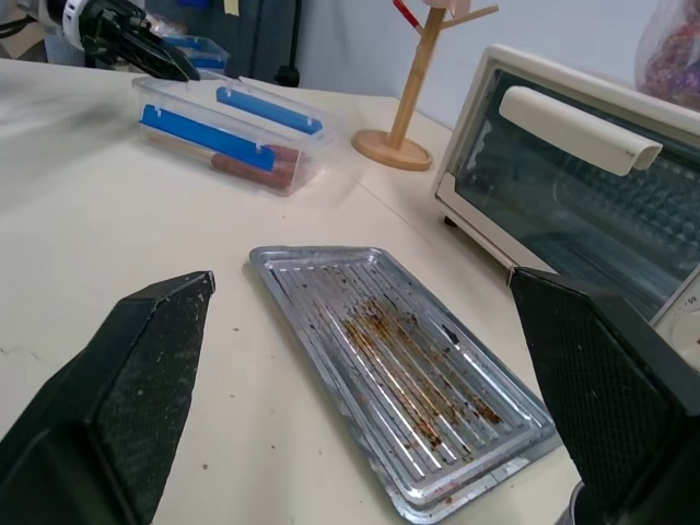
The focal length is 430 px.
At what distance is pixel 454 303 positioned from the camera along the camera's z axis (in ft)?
1.223

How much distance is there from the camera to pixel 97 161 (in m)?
0.420

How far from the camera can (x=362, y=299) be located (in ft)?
1.116

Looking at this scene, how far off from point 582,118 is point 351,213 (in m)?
0.235

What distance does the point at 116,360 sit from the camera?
0.204ft

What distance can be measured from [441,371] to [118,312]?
25.8 centimetres

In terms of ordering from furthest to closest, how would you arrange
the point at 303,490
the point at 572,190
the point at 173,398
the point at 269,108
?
1. the point at 269,108
2. the point at 572,190
3. the point at 303,490
4. the point at 173,398

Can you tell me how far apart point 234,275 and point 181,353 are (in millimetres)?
252

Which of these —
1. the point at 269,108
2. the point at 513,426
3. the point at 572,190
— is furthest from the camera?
the point at 269,108

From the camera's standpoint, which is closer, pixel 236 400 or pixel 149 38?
pixel 236 400

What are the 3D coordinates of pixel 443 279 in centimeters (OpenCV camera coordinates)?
(9.3, 1.7, 40.2)

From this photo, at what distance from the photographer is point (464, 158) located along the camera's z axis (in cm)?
46.1

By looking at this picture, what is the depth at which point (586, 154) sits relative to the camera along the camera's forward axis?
1.047 ft

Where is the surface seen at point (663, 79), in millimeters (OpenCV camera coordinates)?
(248, -142, 331)

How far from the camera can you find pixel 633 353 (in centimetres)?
6.4

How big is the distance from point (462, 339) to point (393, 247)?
0.130m

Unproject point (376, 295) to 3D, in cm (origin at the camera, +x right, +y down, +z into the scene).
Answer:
(2.6, 2.8, 34.9)

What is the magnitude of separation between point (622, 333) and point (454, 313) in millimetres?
299

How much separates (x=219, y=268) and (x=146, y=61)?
240mm

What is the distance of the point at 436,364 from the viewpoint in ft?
0.991

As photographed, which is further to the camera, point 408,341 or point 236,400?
point 408,341

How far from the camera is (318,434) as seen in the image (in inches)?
9.28
